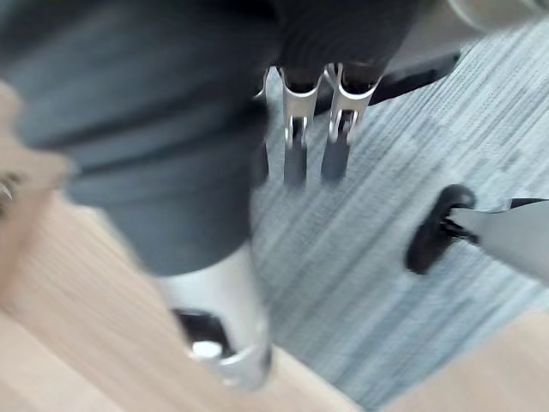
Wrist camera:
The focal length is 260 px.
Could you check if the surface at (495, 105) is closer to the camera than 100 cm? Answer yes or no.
yes
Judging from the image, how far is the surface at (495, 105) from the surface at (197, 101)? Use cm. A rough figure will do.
66 cm or so.
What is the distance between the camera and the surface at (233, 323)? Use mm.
The camera is 114 mm from the surface at (233, 323).
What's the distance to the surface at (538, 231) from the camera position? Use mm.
The depth is 261 mm.
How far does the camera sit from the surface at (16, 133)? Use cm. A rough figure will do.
Somewhere near 6 cm.
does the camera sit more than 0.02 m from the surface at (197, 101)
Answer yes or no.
yes
